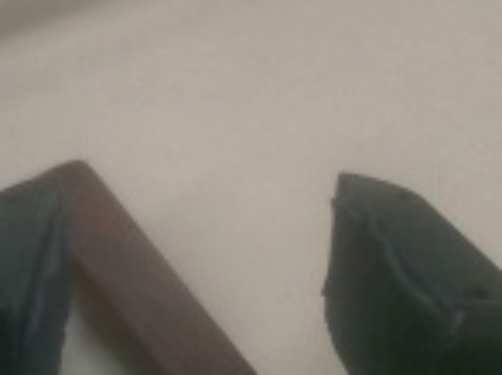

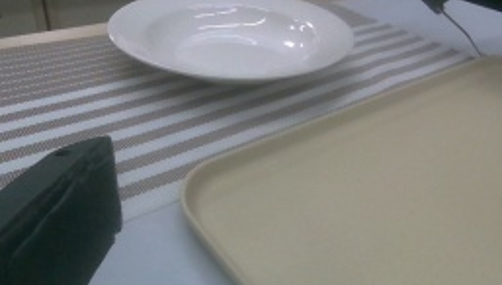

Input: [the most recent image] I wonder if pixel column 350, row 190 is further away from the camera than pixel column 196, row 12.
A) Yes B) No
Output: B
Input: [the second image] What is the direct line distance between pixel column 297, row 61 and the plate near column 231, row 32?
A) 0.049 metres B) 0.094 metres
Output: B
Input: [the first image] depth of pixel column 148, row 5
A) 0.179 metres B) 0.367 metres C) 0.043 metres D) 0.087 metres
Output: A
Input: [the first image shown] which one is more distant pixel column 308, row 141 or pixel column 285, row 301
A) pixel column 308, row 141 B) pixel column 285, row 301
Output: A
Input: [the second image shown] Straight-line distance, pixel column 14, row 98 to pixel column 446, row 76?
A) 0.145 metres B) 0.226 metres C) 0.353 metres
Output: C
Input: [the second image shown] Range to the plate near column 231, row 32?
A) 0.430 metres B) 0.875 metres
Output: A
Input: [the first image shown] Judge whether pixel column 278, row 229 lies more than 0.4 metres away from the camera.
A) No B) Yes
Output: A
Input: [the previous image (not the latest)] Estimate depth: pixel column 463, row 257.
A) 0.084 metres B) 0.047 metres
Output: A
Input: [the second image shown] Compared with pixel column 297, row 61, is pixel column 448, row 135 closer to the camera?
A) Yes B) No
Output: A
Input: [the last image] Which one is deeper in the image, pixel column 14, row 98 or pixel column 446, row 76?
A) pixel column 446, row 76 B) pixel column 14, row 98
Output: A
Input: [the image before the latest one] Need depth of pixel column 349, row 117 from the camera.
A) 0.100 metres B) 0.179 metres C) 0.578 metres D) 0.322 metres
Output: B
